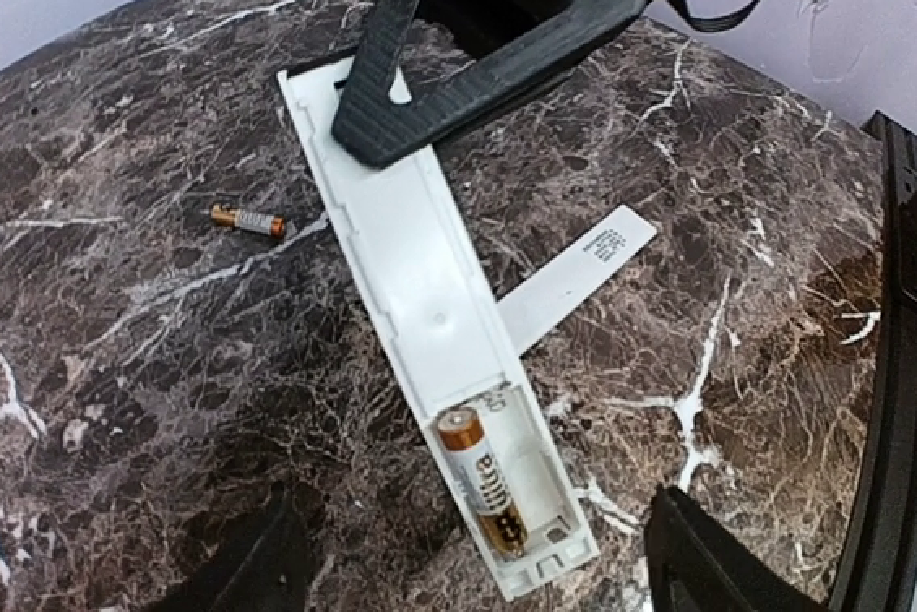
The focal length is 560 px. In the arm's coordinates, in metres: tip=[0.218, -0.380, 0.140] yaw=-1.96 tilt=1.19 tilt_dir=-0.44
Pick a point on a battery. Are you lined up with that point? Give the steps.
Battery: pixel (458, 427)
Where the gripper would land if lowered vertically: (434, 594)
Error right in the image ~ -0.002 m
Error up in the image ~ 0.027 m
Image right, in the arm's axes = (cos(yaw), sin(yaw)) = (cos(-1.96), sin(-1.96)) = (-0.379, -0.925)
Image up, in the arm's axes = (-sin(yaw), cos(yaw)) = (0.925, -0.379)
Move = error right * image right + error up * image up = -0.002 * (-0.379, -0.925) + 0.027 * (0.925, -0.379) = (0.026, -0.008) m
Goal = tip + move = (0.218, -0.380) + (0.026, -0.008) = (0.244, -0.388) m
Length of the move = sqrt(0.026**2 + (-0.008)**2) = 0.027 m
Lined up (within 0.02 m)? 0.027 >= 0.02, so no
